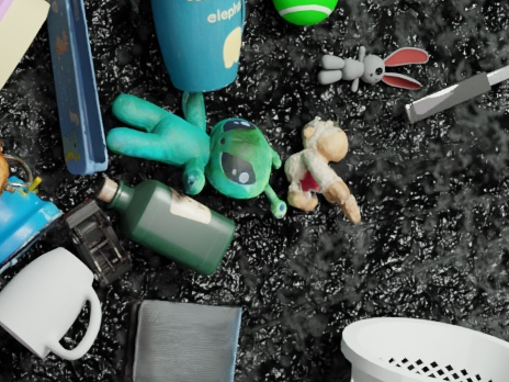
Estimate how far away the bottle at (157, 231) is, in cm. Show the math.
Opposite edges: (100, 188), (226, 251)
Real size: about 13.6 cm
Size in the image = sqrt((226 - 100)^2 + (251 - 188)^2) = 141 px
Focal length: about 1010 px
Distance = focal length * real size / size in the image = 1010 * 13.6 / 141 = 97.4 cm
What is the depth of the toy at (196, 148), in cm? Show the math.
Opposite edges: (111, 108), (287, 206)
Real size: about 19.4 cm
Size in the image = sqrt((287 - 111)^2 + (206 - 108)^2) = 201 px
Distance = focal length * real size / size in the image = 1010 * 19.4 / 201 = 97.5 cm
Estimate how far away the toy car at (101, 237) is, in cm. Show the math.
Opposite edges: (77, 206), (118, 279)
Real size: about 8.0 cm
Size in the image = sqrt((118 - 77)^2 + (279 - 206)^2) = 84 px
Distance = focal length * real size / size in the image = 1010 * 8.0 / 84 = 96.2 cm
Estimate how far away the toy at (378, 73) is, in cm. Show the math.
Opposite edges: (320, 61), (427, 61)
Real size: about 11.0 cm
Size in the image = 427 - 320 = 107 px
Distance = focal length * real size / size in the image = 1010 * 11.0 / 107 = 103.8 cm
